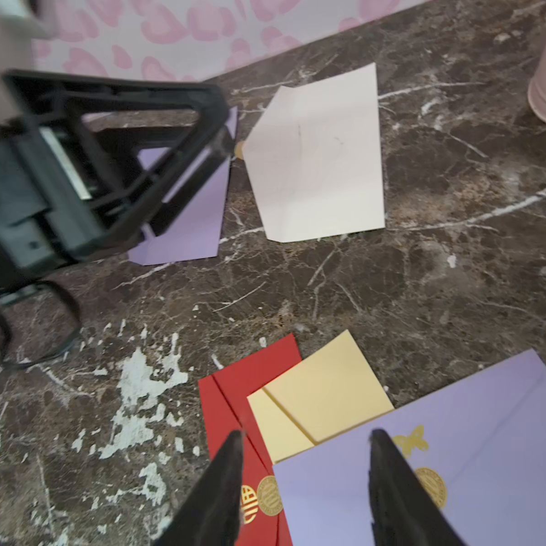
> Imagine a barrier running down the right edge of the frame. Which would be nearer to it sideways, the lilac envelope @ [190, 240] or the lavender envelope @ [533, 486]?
the lavender envelope
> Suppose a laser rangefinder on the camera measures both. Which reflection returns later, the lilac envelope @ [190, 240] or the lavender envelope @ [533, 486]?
the lilac envelope
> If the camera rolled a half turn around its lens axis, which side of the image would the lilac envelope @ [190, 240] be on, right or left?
right
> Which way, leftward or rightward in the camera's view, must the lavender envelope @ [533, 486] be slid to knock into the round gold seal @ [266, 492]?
leftward
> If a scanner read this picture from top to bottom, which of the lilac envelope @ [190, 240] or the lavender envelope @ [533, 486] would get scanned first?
the lilac envelope
